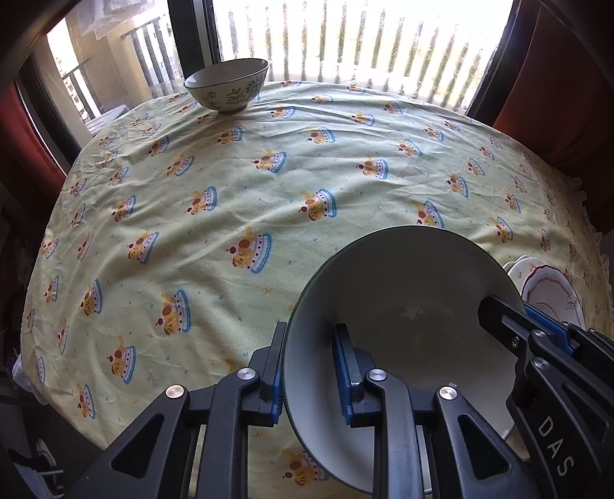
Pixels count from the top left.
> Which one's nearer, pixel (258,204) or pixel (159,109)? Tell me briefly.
Pixel (258,204) is closest.
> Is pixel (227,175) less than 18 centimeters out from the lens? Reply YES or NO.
NO
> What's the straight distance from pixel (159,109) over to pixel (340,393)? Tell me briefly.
That's roughly 52.3 centimeters.
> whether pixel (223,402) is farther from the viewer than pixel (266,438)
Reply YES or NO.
NO
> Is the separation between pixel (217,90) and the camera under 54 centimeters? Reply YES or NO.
YES
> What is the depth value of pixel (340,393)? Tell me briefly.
Approximately 8.1 centimeters.
